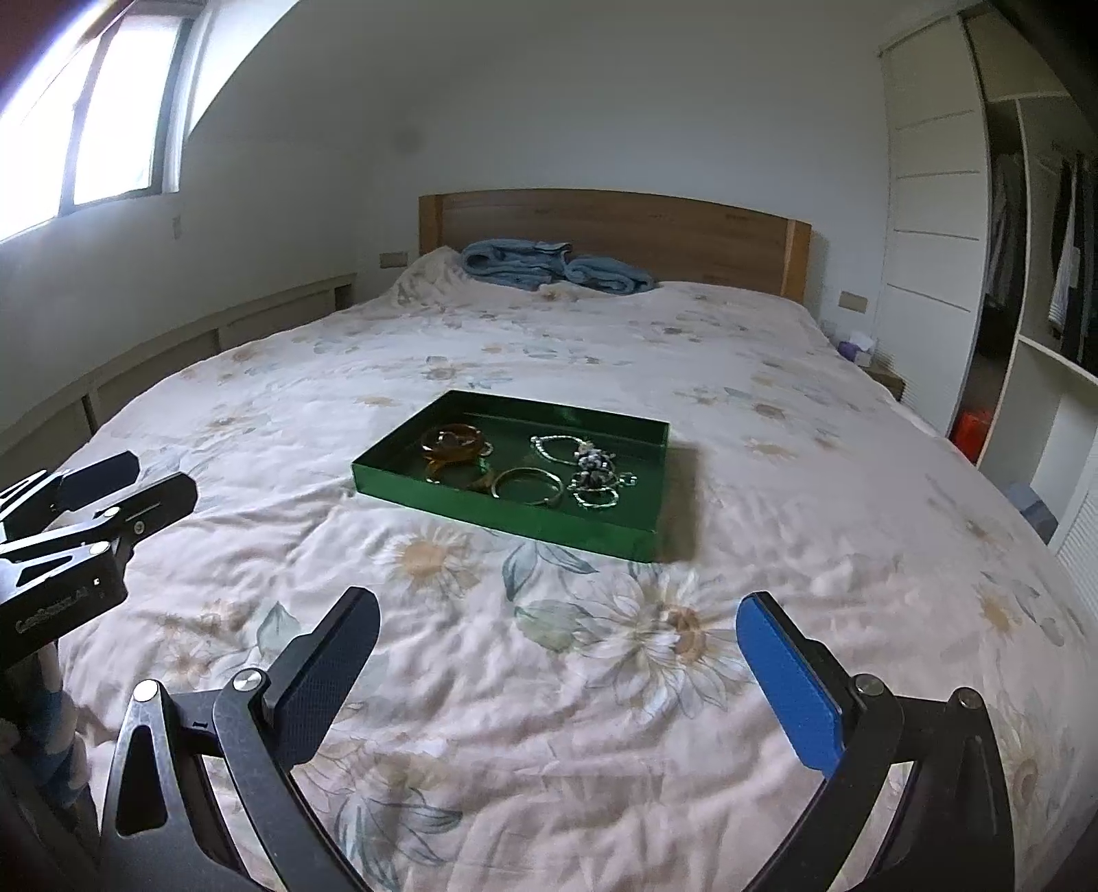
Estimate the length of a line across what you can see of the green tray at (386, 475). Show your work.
Physical size ≈ 31.4 cm
Edges: (379, 441), (662, 493)
Apparent size = sqrt((662 - 379)^2 + (493 - 441)^2) = 288 px
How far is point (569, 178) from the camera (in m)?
1.622
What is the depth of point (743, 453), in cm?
50.4
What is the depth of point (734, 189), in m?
1.506
